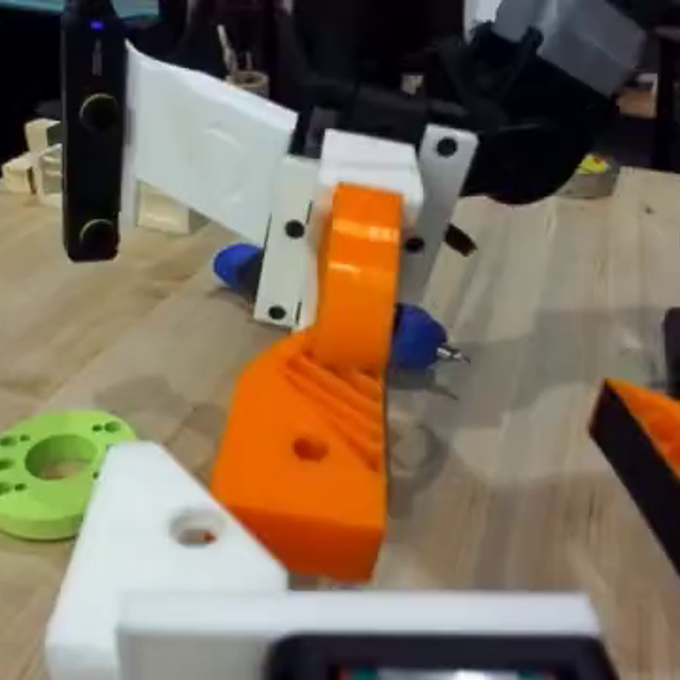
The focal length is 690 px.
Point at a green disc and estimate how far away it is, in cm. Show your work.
Location: (36, 469)
Edges: (4, 532), (80, 410)
Size in the image = sqrt((80 - 4)^2 + (532 - 410)^2) = 144 px
True size ≈ 8.3 cm
Depth = focal length * true size / size in the image = 690 * 8.3 / 144 = 39.8 cm
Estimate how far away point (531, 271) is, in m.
0.621
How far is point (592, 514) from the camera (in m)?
0.380
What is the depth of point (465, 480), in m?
0.399
